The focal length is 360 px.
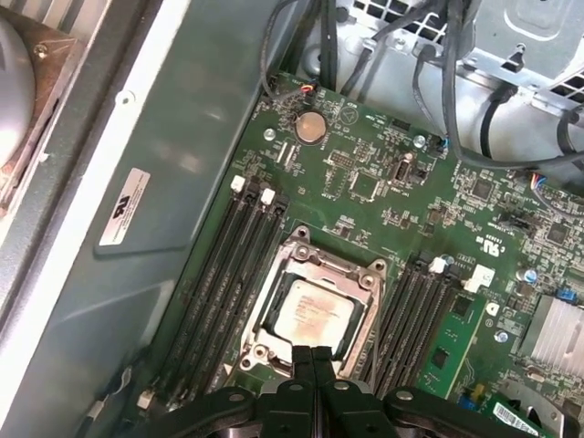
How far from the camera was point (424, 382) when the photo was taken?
0.22 metres

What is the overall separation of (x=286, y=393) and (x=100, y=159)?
3.34 inches

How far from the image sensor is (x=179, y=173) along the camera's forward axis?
17.1 cm

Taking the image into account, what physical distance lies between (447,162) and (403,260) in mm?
72

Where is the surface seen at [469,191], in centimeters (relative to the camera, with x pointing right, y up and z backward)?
(12.1, 2.1, -24.2)

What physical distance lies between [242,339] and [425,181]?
161 millimetres

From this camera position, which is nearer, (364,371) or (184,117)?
(184,117)

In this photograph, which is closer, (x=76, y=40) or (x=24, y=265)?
(x=24, y=265)

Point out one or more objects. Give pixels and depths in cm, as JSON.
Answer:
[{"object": "cpu cover", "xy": [365, 285], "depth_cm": 23.2}, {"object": "grey case wall", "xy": [137, 228], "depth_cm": 15.1}]

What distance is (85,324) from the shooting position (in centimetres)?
14.2

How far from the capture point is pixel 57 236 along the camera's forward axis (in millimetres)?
93

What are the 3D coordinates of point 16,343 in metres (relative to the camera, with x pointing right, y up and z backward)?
(-0.070, -0.031, -0.092)

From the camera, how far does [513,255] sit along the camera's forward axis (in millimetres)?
240

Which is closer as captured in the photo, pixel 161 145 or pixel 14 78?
pixel 161 145

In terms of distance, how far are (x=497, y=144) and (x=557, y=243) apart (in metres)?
0.08

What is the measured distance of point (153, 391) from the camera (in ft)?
0.74

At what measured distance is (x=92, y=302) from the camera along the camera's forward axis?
0.14 meters

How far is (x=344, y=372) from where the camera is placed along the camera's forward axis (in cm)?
23.7
